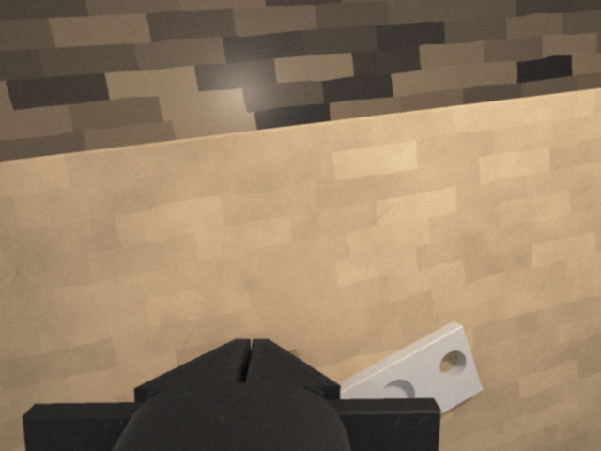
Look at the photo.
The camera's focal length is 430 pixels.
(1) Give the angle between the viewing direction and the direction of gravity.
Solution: 18°
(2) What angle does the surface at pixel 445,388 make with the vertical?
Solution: 90°
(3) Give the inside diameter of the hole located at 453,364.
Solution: 3 cm
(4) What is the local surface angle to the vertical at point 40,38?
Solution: 90°
